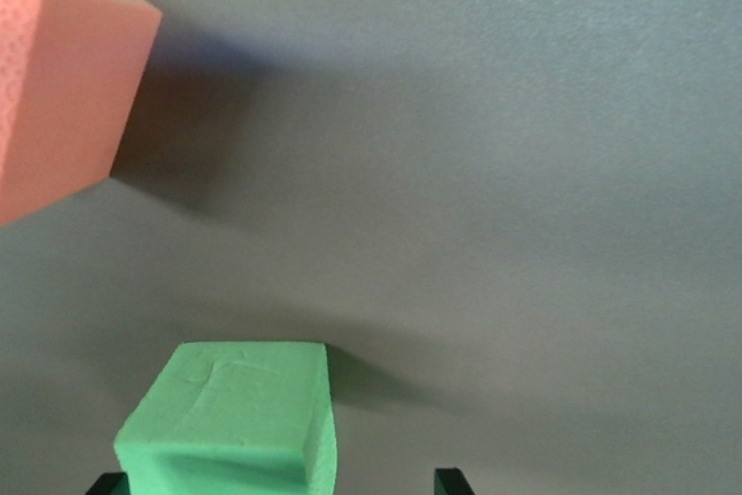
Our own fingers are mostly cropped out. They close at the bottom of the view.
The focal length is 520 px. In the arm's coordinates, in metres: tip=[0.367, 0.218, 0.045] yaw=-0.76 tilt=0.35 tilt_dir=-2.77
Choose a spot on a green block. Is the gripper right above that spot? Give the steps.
Green block: at (235, 482)
Where the gripper would land: (284, 476)
Gap right in the image ≈ -0.012 m
Gap up in the image ≈ 0.007 m
Image right, in the arm's axes = (cos(yaw), sin(yaw)) = (cos(-0.76), sin(-0.76)) = (0.725, -0.689)
Image up, in the arm's axes = (-sin(yaw), cos(yaw)) = (0.689, 0.725)
Move = gap right × image right + gap up × image up = -0.012 × (0.725, -0.689) + 0.007 × (0.689, 0.725) = (-0.004, 0.013) m
New position = tip + move = (0.367, 0.218) + (-0.004, 0.013) = (0.363, 0.231) m
Distance to move = √((-0.004)² + 0.013²) = 0.014 m
Lined up (within 0.02 m)? 0.014 < 0.02, so yes
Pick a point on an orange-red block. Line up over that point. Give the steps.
Orange-red block: at (3, 87)
Where the gripper would land: (284, 476)
Gap right in the image ≈ -0.056 m
Gap up in the image ≈ 0.117 m
Image right, in the arm's axes = (cos(yaw), sin(yaw)) = (cos(-0.76), sin(-0.76)) = (0.725, -0.689)
Image up, in the arm's axes = (-sin(yaw), cos(yaw)) = (0.689, 0.725)
Move = gap right × image right + gap up × image up = -0.056 × (0.725, -0.689) + 0.117 × (0.689, 0.725) = (0.040, 0.123) m
New position = tip + move = (0.367, 0.218) + (0.040, 0.123) = (0.407, 0.341) m
Distance to move = √(0.040² + 0.123²) = 0.129 m
Already lined up (within 0.02 m)? 0.129 ≥ 0.02, so no
